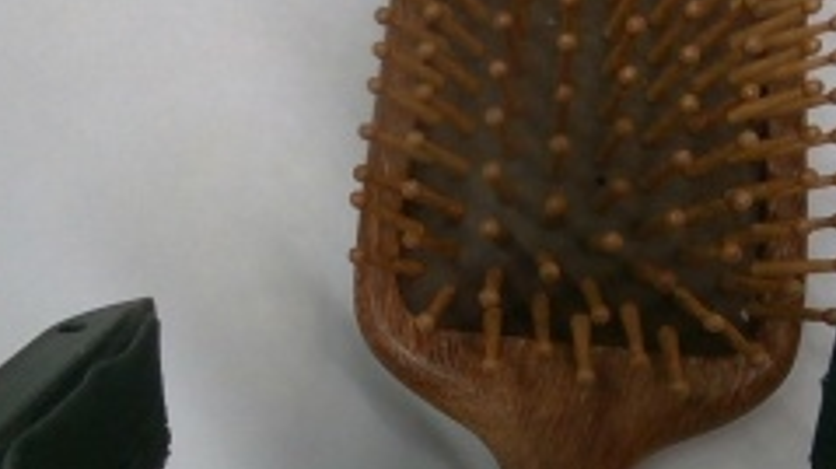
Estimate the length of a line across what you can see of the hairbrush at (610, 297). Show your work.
Real span ≈ 7.8 cm
Edge pixels: (355, 297), (802, 297)
Span in pixels = 802 - 355 = 447 px
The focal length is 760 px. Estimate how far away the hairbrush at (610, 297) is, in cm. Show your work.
Depth = focal length · real span / span in pixels = 760 · 7.8 / 447 = 13.3 cm
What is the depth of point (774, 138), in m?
0.137
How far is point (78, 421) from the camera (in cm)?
7.2
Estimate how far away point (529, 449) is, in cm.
13.1
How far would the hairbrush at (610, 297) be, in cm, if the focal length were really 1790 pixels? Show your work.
Depth = focal length · real span / span in pixels = 1790 · 7.8 / 447 = 31.2 cm
